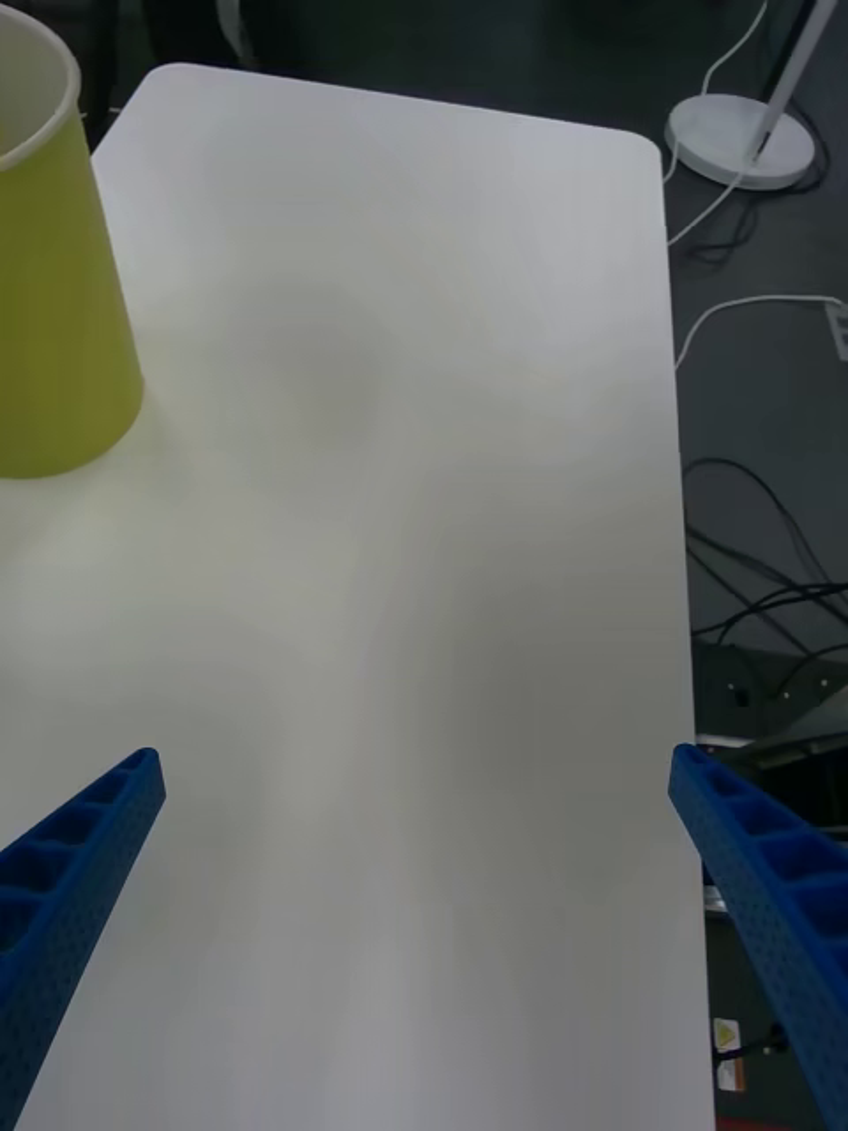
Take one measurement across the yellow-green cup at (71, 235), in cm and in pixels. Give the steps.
Actual size ≈ 26.0 cm
Edge pixels: (71, 55), (71, 467)
Size in the image = 467 - 55 = 412 px
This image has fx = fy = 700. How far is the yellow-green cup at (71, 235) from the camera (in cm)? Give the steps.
Depth = focal length · actual size / size in the image = 700 · 26.0 / 412 = 44.2 cm
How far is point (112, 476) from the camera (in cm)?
52.6
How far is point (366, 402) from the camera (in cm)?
57.3
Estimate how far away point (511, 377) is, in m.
0.593
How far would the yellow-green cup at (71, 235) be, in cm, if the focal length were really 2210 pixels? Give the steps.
Depth = focal length · actual size / size in the image = 2210 · 26.0 / 412 = 139.5 cm
